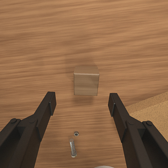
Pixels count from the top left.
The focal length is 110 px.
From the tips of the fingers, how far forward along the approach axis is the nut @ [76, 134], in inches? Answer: 2.0 in from the fingertips.
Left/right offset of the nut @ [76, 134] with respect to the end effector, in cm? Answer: From here, 1.5 cm to the left.
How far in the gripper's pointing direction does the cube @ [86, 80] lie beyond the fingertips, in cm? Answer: 2.3 cm along the approach axis.
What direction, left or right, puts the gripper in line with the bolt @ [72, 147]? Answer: Pretty sure it's left.
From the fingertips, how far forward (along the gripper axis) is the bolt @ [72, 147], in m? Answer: 0.041 m forward.
